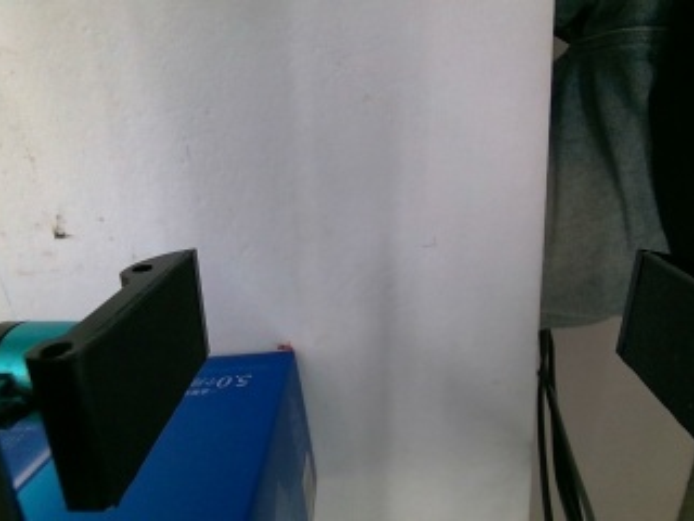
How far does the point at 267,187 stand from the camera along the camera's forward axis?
24.8 centimetres

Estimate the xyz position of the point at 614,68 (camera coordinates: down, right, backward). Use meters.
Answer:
(-0.139, 0.194, -0.329)

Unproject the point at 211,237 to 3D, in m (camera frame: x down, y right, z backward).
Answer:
(-0.012, -0.073, -0.258)

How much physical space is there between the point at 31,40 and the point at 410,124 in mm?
184

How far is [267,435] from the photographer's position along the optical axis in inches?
8.25

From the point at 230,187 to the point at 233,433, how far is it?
12.1cm

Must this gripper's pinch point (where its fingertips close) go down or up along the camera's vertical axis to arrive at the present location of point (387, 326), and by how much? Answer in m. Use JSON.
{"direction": "down", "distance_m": 0.031}

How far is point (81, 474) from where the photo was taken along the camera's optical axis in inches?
2.72

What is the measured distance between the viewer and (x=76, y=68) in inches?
9.12

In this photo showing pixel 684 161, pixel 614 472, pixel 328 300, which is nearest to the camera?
pixel 328 300

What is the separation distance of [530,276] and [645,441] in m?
1.082

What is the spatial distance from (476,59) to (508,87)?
0.070ft

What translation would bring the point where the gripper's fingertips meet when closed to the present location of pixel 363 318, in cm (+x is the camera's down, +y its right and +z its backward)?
(2.5, -0.6, -15.8)

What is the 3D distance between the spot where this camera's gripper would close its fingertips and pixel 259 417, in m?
0.138

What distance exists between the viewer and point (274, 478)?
20.3cm

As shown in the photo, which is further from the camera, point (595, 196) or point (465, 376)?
point (595, 196)

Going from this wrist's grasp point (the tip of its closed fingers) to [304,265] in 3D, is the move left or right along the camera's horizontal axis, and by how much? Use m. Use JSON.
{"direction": "left", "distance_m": 0.038}

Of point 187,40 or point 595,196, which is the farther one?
point 595,196

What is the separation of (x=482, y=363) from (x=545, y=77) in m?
0.162

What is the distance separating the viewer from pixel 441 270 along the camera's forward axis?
10.22 inches

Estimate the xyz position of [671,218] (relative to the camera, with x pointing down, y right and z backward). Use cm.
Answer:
(-3.1, 24.1, -33.5)

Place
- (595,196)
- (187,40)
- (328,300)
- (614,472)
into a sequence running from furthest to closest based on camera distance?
(614,472)
(595,196)
(328,300)
(187,40)

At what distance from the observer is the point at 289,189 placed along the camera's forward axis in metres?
0.248

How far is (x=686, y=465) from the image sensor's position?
108.4 centimetres

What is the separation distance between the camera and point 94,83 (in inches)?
9.19

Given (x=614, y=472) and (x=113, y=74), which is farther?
(x=614, y=472)

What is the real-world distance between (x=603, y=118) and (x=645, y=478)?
1.117 metres
